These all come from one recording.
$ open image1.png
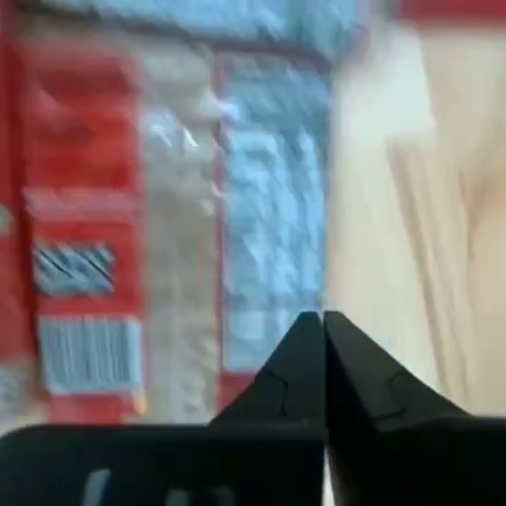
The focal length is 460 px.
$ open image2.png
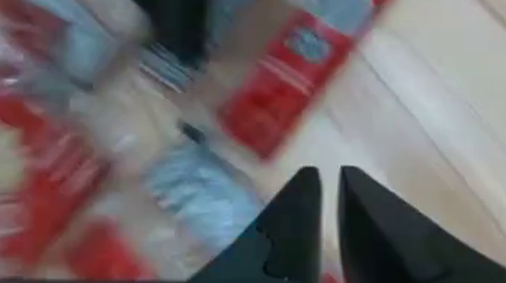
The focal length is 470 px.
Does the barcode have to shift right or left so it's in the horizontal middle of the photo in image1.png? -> Right
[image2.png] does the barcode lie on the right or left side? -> Right
